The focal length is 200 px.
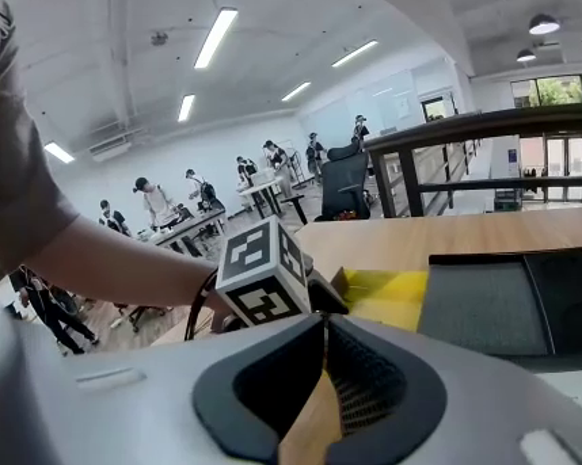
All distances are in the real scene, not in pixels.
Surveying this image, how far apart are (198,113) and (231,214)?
3140 millimetres

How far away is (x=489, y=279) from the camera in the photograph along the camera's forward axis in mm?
200

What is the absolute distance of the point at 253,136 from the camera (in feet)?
20.40

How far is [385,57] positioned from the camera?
11.948 ft

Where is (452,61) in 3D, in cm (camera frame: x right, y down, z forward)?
(328.5, -368.4, 265.7)

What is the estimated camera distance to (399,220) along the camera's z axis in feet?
1.98

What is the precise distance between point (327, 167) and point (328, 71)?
16.506 feet

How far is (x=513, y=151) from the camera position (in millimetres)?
3928

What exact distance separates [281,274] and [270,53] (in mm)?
5748

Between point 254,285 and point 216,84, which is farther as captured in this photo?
point 216,84

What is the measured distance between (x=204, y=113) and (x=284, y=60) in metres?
2.68

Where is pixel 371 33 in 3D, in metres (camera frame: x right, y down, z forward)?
(1.713, -4.830, 3.402)

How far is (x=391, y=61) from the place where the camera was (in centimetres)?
361.4

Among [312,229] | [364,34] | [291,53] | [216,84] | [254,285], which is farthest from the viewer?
[216,84]

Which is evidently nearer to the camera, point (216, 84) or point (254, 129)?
point (216, 84)

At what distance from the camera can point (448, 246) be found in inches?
15.44

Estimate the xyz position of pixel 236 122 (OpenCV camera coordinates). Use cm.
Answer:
(-178.1, -337.1, 592.1)

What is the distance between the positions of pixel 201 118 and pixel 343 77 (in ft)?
13.78

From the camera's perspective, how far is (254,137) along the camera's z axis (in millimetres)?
6247

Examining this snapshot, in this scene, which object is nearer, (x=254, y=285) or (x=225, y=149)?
(x=254, y=285)

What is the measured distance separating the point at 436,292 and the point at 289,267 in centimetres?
21.3

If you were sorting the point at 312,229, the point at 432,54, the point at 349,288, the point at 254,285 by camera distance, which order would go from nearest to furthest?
the point at 254,285 → the point at 349,288 → the point at 312,229 → the point at 432,54

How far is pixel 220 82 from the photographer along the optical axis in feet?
15.12
